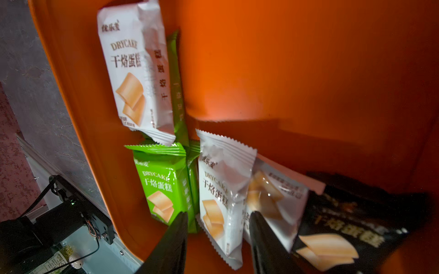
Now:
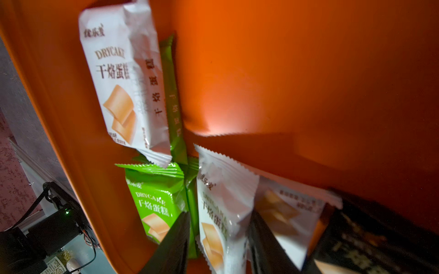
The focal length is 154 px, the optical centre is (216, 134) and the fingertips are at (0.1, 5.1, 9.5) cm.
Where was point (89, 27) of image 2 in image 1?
[106, 23]
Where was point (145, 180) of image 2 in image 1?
[151, 160]
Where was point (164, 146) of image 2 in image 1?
[168, 127]
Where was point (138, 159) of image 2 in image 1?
[145, 141]
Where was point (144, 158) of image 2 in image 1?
[150, 140]
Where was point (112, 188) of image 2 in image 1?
[121, 169]
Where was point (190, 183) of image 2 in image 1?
[191, 163]
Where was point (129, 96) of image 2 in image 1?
[139, 82]
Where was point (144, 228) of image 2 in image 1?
[148, 206]
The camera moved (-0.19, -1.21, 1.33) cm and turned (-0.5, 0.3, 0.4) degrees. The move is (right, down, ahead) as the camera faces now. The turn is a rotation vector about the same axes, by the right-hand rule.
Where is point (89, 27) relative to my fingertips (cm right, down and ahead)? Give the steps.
Same point in image 1: (106, 23)
Lens distortion: small, but non-square pixels can throw off triangulation
Depth ≈ 8.0 cm
Right of the camera ≈ -6.6 cm
Down from the camera ≈ -5.2 cm
From the fingertips = (right, down, depth) - fingertips = (-6.6, -5.2, 8.0) - (0.1, 5.1, 9.5) = (-6.7, -10.3, -1.5) cm
Would the fingertips close on that exact spot? no
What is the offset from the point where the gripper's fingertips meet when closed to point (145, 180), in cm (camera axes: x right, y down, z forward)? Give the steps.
Same point in image 1: (151, 160)
Lens distortion: small
Without the rotation = (151, 160) rotated by (0.5, -0.3, -0.4) degrees = (150, 159)
Shift in y = 159 - 180 = -21 px
Pixels from centre = 159 - 134 = 25 px
Depth = (focal length * move down - pixels from centre * move ahead) / shift = (154 * (-1.21) - 25 * 1.33) / (-21) = (-186.34 - 33.25) / (-21) = -219.59 / (-21) = 10.5 cm
Right of the camera ≈ -4.8 cm
Down from the camera ≈ 2.9 cm
From the fingertips = (right, down, depth) - fingertips = (-4.8, 2.9, 10.5) - (0.1, 5.1, 9.5) = (-4.9, -2.2, 1.0) cm
Would the fingertips close on that exact spot? no
